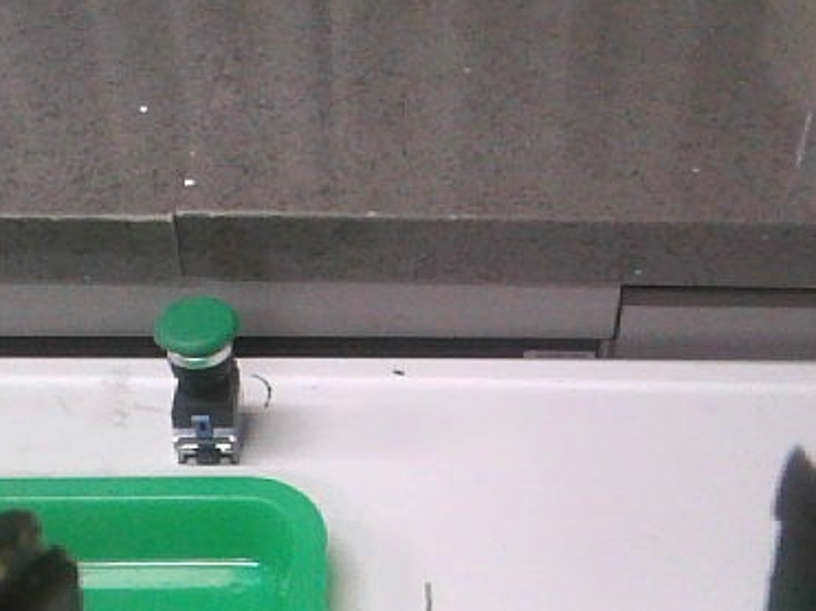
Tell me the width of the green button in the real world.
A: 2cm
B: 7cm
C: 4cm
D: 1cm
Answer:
C: 4cm
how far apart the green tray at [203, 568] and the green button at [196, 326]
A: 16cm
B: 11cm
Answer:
B: 11cm
